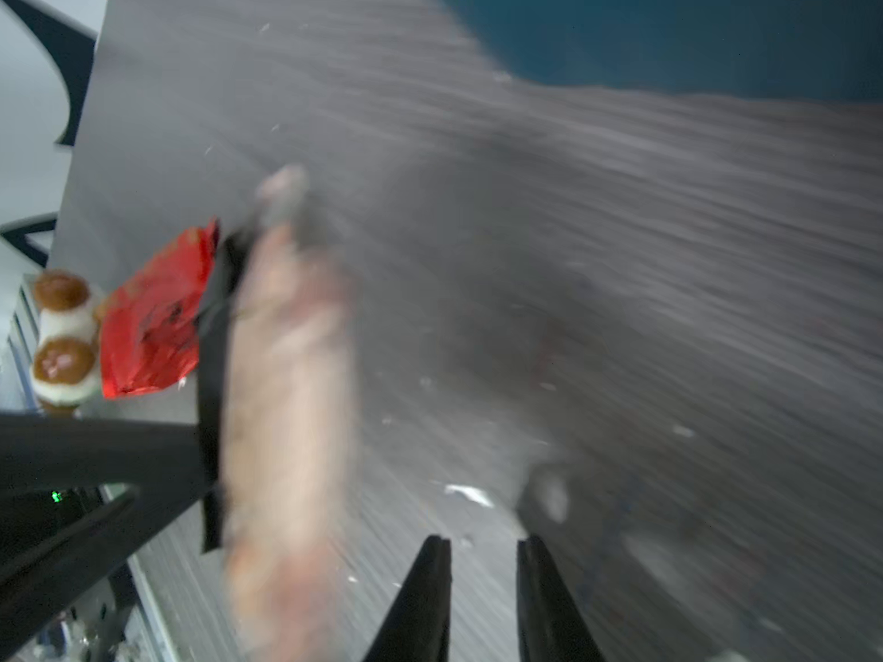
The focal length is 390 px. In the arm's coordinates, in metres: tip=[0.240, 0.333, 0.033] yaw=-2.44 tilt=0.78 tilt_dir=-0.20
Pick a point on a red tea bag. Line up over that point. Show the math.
Red tea bag: pixel (149, 334)
Spot straight below the gripper: (494, 553)
Error right in the image ≈ -0.187 m
Error up in the image ≈ 0.060 m
Image right, in the arm's axes = (cos(yaw), sin(yaw)) = (cos(-2.44), sin(-2.44)) = (-0.764, -0.645)
Image up, in the arm's axes = (-sin(yaw), cos(yaw)) = (0.645, -0.764)
Move = error right × image right + error up × image up = -0.187 × (-0.764, -0.645) + 0.060 × (0.645, -0.764) = (0.182, 0.075) m
Goal = tip + move = (0.240, 0.333) + (0.182, 0.075) = (0.422, 0.408) m
Length of the move = √(0.182² + 0.075²) = 0.197 m
Lined up already (within 0.02 m)? 0.197 ≥ 0.02, so no
